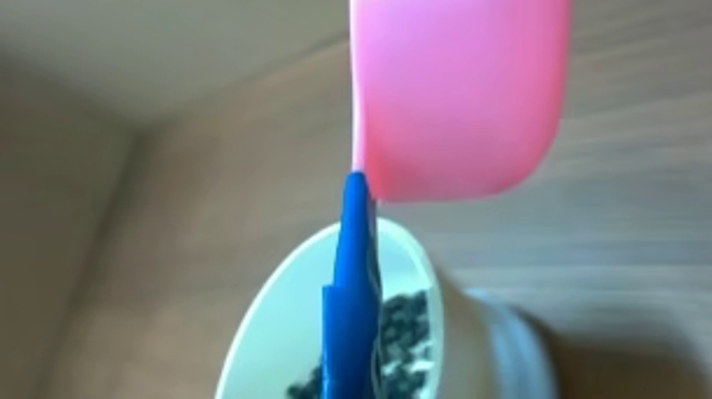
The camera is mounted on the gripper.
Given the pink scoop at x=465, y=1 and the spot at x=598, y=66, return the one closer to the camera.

the pink scoop at x=465, y=1

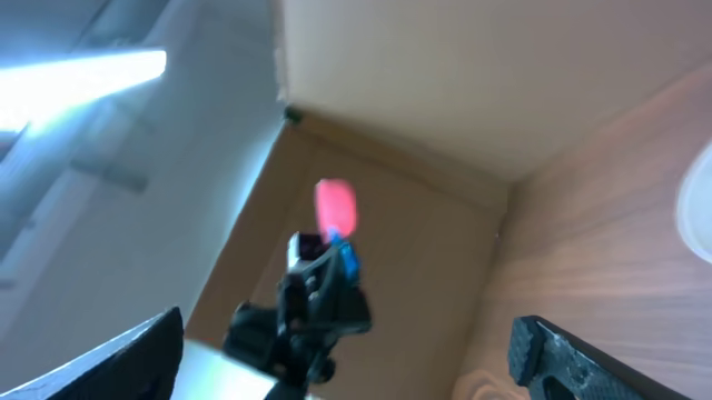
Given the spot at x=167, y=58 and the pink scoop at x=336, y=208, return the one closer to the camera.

the pink scoop at x=336, y=208

